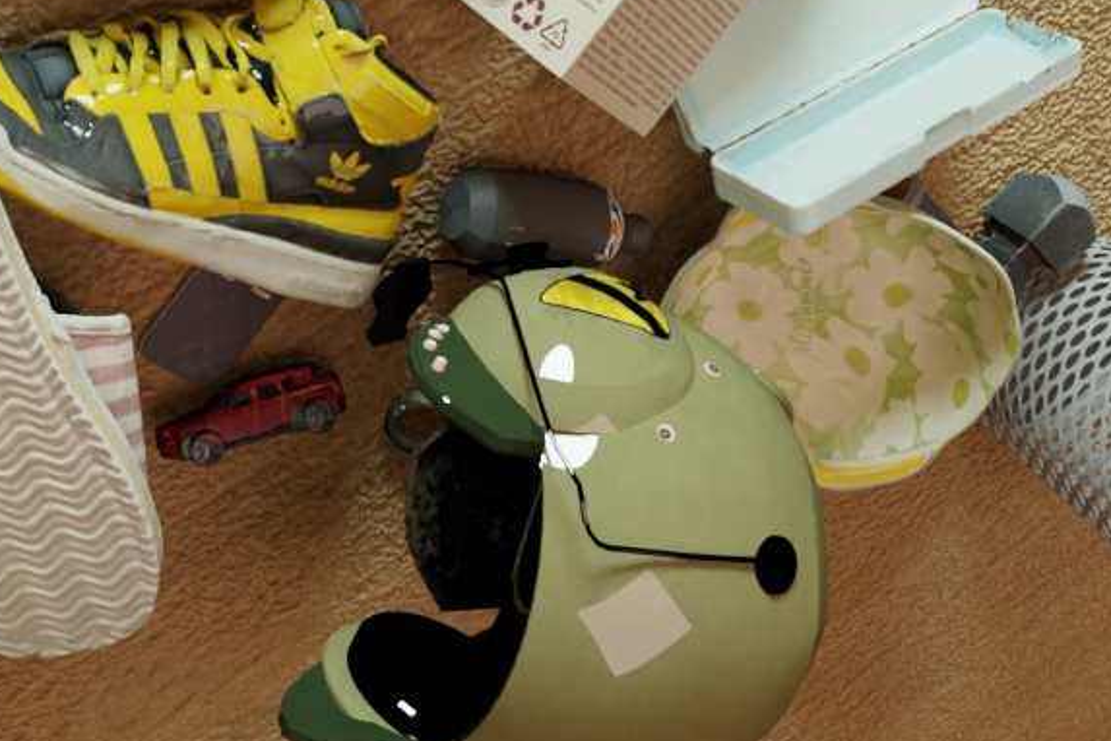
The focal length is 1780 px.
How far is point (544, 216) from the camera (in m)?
0.843
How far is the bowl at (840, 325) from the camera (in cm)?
93.9
